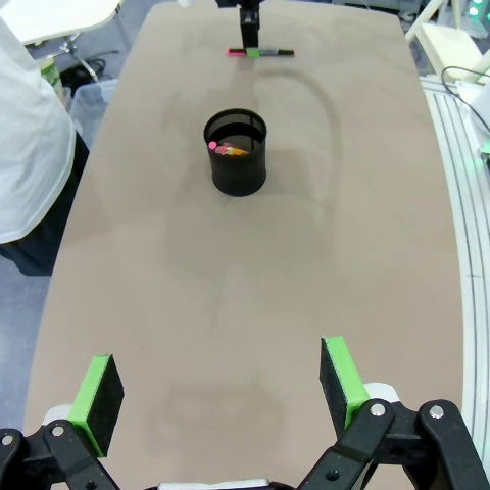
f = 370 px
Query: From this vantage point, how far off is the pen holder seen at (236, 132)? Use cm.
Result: The camera is 50.5 cm from the pen holder seen at (236, 132).
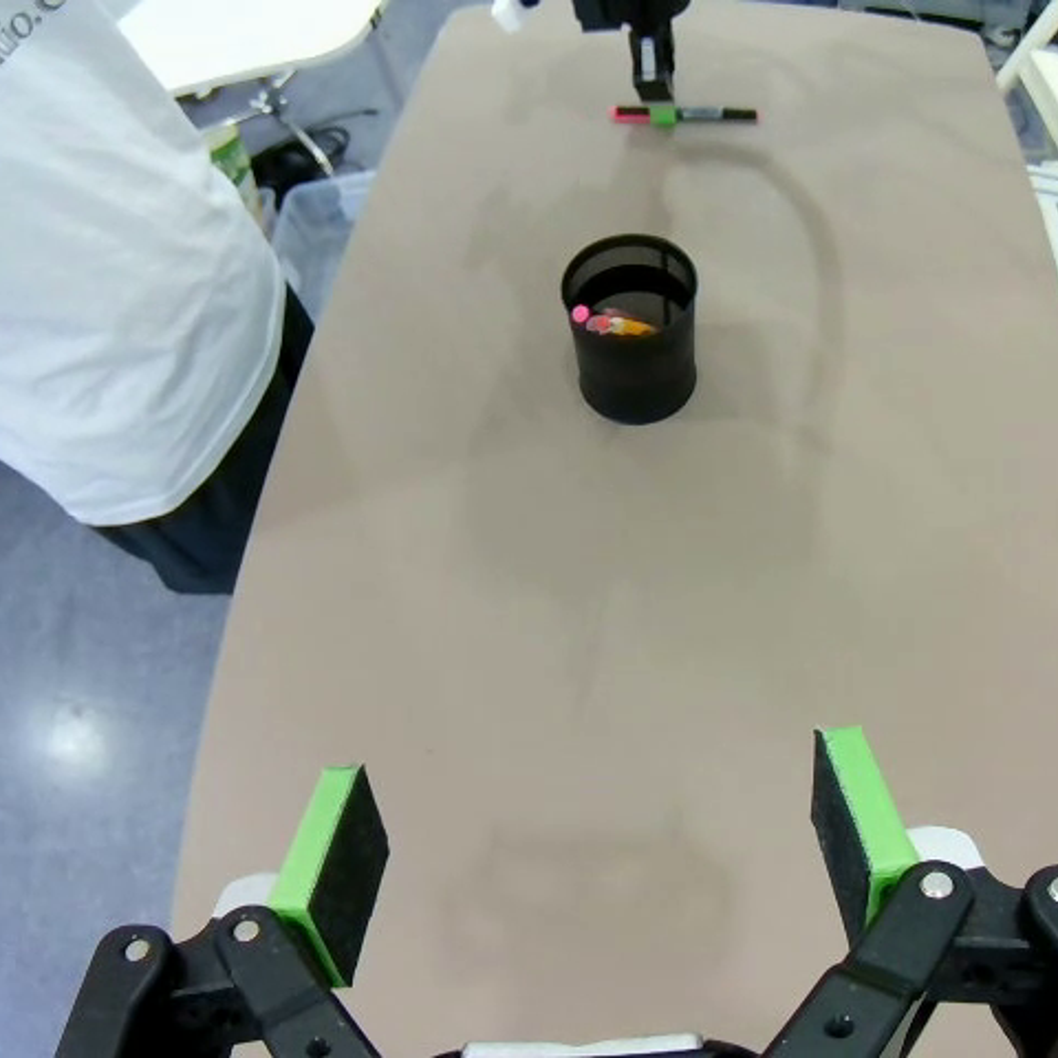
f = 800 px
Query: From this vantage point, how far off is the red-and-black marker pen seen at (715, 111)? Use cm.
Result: The camera is 64.6 cm from the red-and-black marker pen seen at (715, 111).
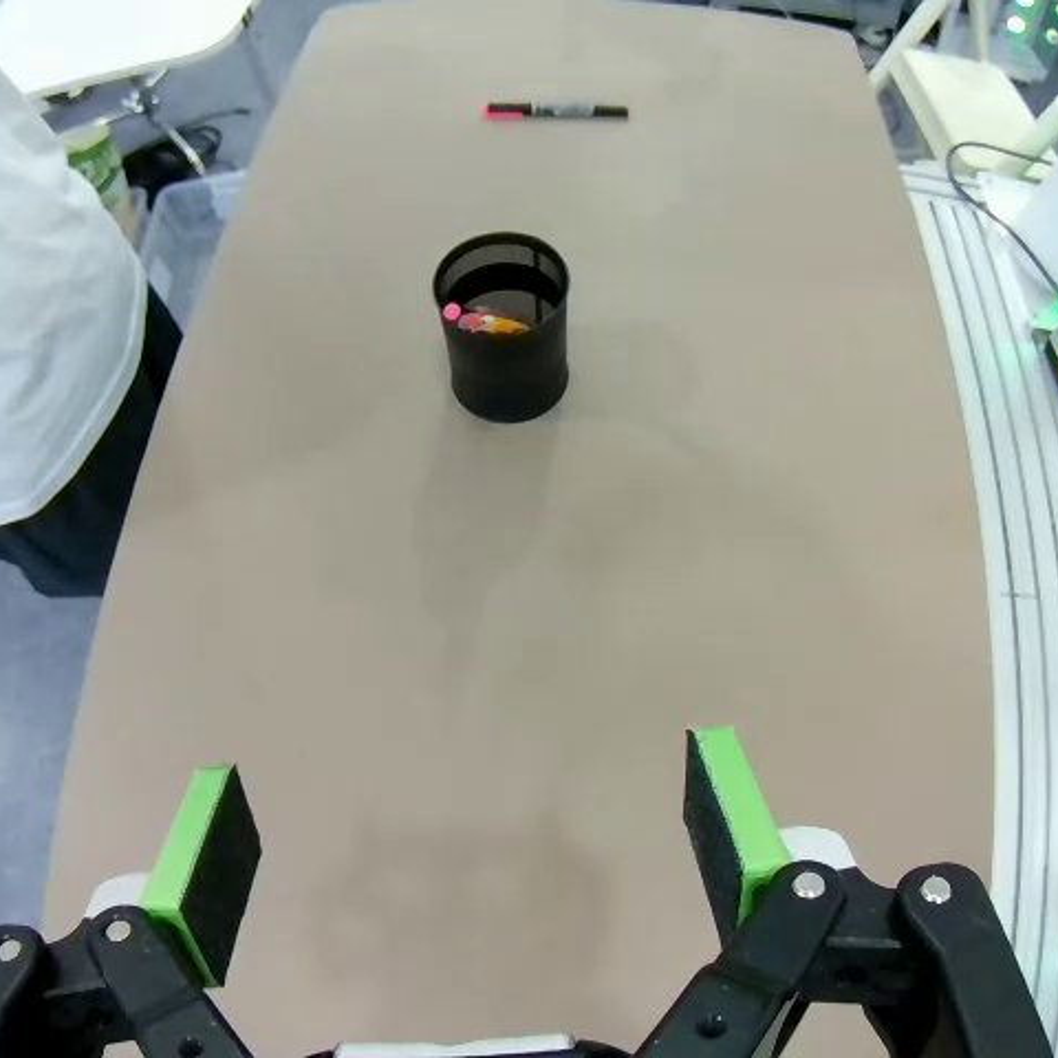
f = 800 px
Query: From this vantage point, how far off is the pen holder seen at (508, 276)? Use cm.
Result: The camera is 50.7 cm from the pen holder seen at (508, 276).
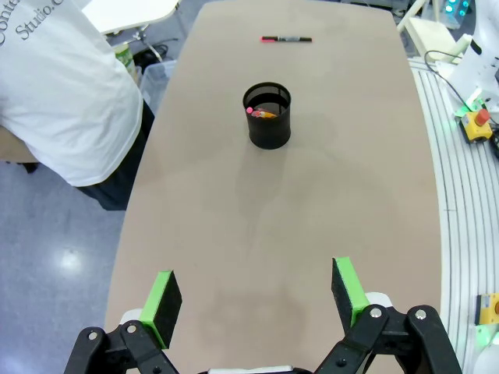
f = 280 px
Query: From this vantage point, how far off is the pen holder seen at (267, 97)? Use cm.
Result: The camera is 50.8 cm from the pen holder seen at (267, 97).
